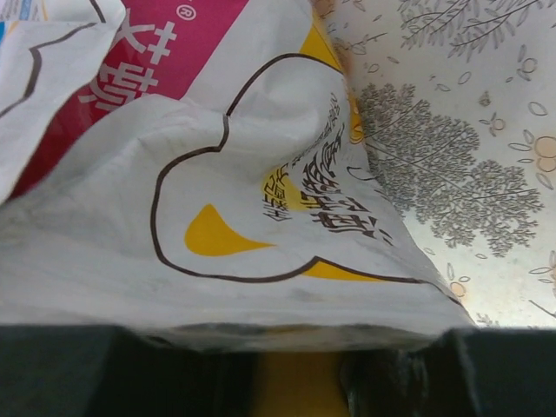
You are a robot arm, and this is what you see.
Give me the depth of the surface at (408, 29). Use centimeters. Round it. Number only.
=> 20
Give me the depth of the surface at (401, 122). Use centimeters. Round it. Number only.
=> 22
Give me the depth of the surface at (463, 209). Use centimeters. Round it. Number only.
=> 20
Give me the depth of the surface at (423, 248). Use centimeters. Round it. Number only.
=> 23
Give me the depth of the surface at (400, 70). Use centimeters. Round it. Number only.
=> 21
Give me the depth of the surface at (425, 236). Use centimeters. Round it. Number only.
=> 23
